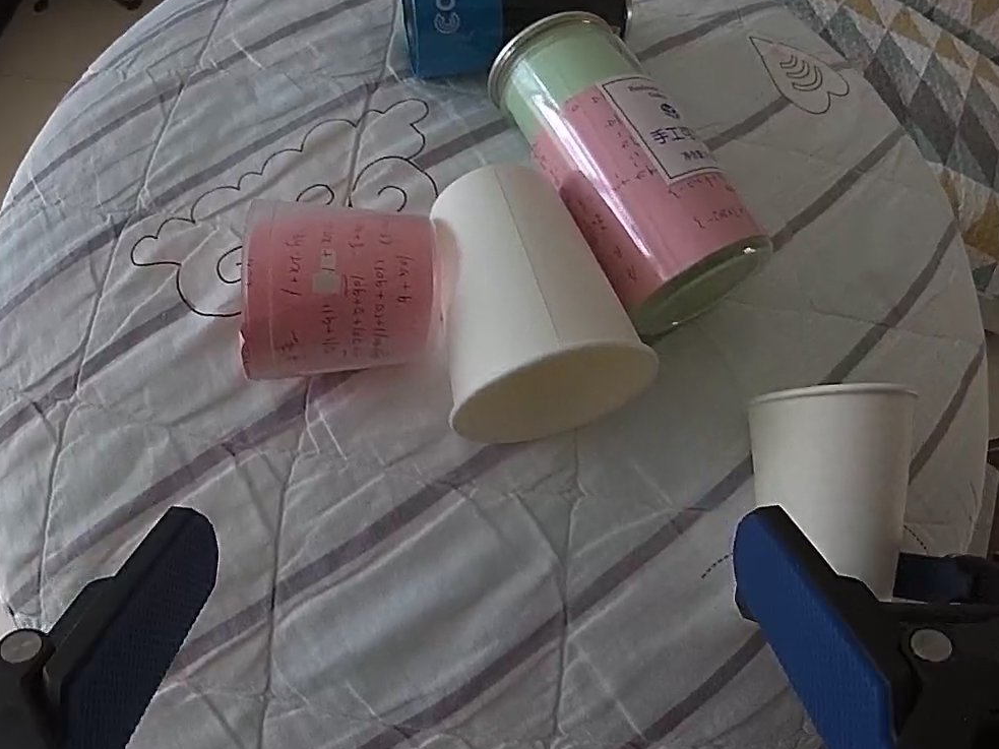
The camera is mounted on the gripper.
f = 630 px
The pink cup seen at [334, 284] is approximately 6.5 cm in width.
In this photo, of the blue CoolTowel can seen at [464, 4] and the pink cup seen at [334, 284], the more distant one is the blue CoolTowel can.
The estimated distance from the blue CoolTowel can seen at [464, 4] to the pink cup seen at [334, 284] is 15.7 cm.
